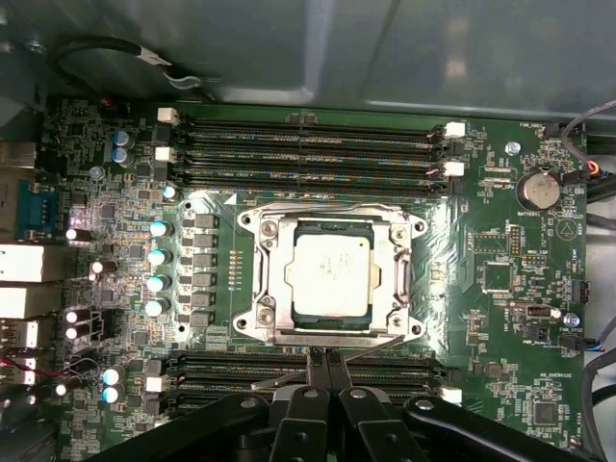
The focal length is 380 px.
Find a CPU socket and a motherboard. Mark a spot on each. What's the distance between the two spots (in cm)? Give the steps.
CPU socket: at (332, 276), depth ~ 20.2 cm
Motherboard: at (243, 236), depth ~ 20.9 cm
Gap across the image ~ 5.3 cm
Depth gap = 20.9 - 20.2 = 0.7 cm
Distance = sqrt(gap across the image**2 + depth gap**2) = sqrt(5.3**2 + 0.7**2) = 5.3 cm
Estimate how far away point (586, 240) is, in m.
0.23
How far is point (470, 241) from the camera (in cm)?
21.3
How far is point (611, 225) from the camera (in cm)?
23.1
